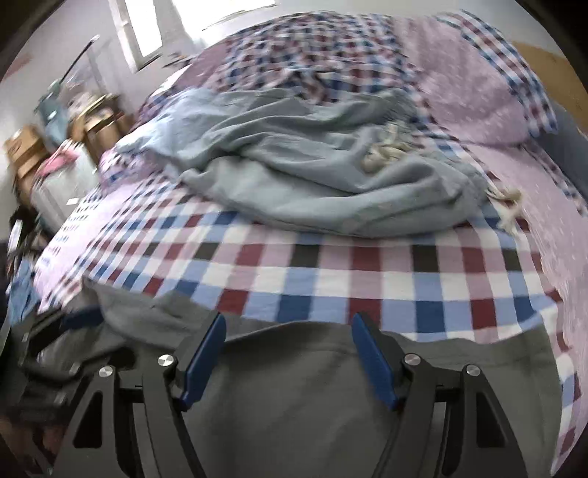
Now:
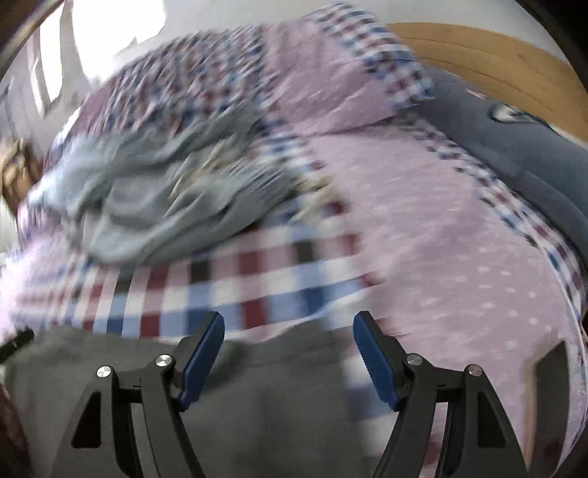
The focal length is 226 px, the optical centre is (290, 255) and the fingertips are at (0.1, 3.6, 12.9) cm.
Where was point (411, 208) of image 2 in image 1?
[564, 240]
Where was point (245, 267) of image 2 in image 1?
[469, 263]
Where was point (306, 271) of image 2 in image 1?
[516, 280]
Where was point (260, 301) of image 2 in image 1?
[484, 301]
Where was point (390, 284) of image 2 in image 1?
[565, 303]
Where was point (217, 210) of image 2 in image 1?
[449, 196]
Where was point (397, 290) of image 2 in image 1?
[567, 310]
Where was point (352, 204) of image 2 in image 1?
[531, 225]
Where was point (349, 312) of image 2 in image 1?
[552, 323]
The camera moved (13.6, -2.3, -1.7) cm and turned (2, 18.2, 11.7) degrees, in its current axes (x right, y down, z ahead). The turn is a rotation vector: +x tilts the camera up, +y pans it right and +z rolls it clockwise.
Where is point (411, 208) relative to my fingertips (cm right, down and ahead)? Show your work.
Match in image 1: (564, 240)
Lens distortion: too large to triangulate
Depth ≈ 22.6 cm
Right of the camera ≈ 13.8 cm
Down from the camera ≈ -5.3 cm
From the fingertips = (right, down, depth) - fingertips = (13.8, -5.3, 22.6) - (0.1, 3.6, 12.9) = (13.7, -8.9, 9.7) cm
Between the fingers? no
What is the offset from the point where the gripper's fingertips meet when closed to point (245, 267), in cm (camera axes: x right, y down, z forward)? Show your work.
Match in image 1: (469, 263)
Lens distortion: too large to triangulate
Depth ≈ 19.8 cm
Right of the camera = (x - centre x) × depth / focal length = (245 - 290) × 19.8 / 226 = -3.9 cm
Down from the camera = (y - centre y) × depth / focal length = (267 - 255) × 19.8 / 226 = 1.1 cm
From the fingertips = (right, down, depth) - fingertips = (-3.9, 1.1, 19.8) - (0.1, 3.6, 12.9) = (-4.0, -2.5, 6.9) cm
Between the fingers? no
